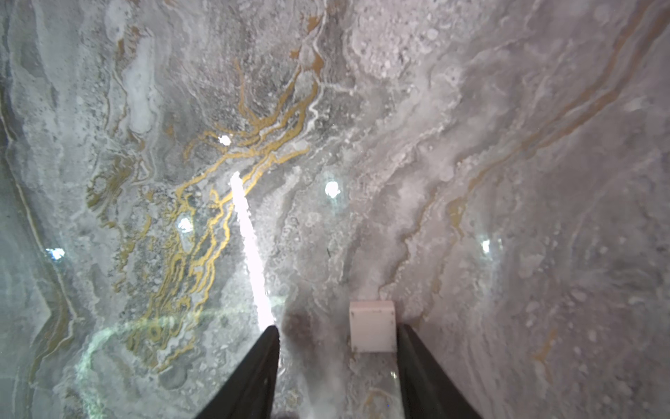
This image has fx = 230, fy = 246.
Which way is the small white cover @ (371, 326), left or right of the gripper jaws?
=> Right.
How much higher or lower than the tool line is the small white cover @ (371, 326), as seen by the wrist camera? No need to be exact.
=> Up: 3 millimetres.
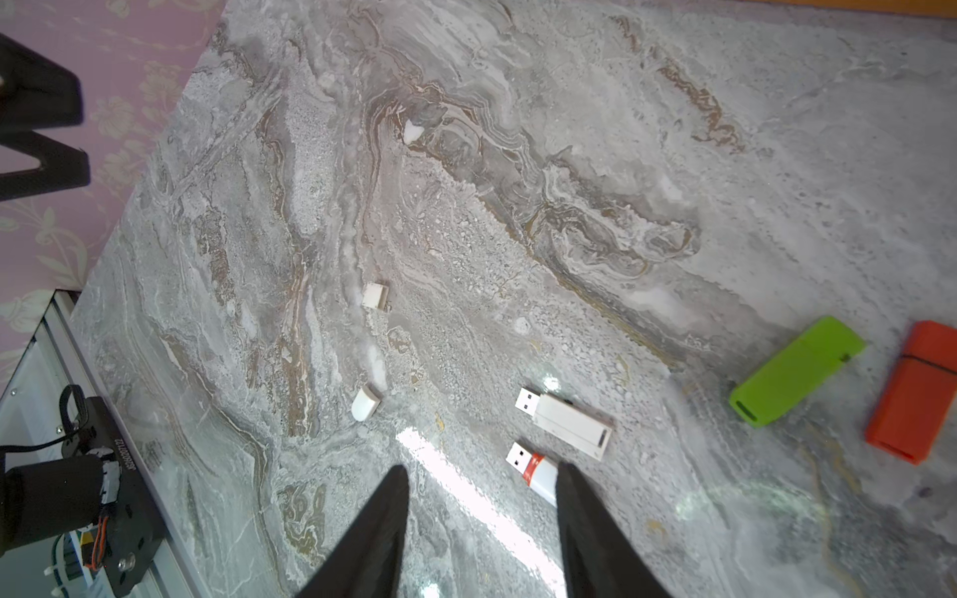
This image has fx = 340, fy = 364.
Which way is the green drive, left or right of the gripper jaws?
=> Right.
